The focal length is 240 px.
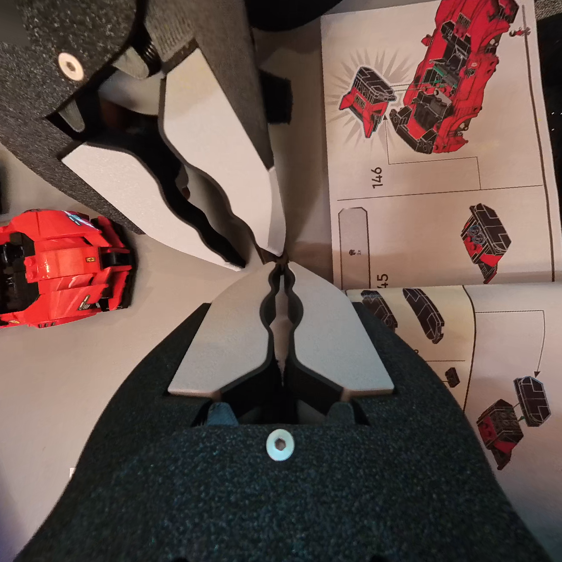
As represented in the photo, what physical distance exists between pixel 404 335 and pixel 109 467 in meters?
0.124

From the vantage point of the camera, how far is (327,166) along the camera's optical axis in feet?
0.494

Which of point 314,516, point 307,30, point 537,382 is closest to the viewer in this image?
point 314,516

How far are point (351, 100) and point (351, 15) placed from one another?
57mm

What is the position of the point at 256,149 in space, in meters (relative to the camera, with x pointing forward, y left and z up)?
(0.089, 0.009, 0.049)

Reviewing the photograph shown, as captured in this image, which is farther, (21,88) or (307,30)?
(307,30)

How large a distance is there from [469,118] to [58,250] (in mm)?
256

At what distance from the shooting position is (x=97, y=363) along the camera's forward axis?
0.533 feet

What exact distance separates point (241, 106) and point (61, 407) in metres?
0.219

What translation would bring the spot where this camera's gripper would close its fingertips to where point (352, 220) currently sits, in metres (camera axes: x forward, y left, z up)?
(0.000, -0.044, 0.028)

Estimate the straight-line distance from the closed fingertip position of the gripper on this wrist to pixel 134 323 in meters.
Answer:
0.108

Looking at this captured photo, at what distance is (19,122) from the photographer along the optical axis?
80 millimetres

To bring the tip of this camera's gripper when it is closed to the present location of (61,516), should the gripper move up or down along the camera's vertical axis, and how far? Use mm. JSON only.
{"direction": "down", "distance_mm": 53}

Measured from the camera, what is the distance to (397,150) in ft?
0.475

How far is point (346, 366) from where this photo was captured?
7.0 centimetres

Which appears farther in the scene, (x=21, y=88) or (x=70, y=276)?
(x=70, y=276)

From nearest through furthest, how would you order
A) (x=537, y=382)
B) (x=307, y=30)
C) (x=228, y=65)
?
(x=228, y=65) < (x=537, y=382) < (x=307, y=30)

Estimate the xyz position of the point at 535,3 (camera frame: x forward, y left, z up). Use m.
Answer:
(0.141, -0.152, 0.166)

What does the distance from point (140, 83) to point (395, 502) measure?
0.141m

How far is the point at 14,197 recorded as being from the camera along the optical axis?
0.563 feet

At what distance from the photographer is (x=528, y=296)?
0.388ft

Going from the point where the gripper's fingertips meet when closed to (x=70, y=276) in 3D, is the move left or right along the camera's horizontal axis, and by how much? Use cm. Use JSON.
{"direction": "left", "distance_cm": 12.5}

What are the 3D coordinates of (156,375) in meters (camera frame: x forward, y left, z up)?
(0.068, 0.036, -0.027)

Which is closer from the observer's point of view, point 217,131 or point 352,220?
point 217,131

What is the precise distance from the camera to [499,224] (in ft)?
0.446

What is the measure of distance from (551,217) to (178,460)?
0.206 m

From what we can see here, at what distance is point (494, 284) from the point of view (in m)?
0.126
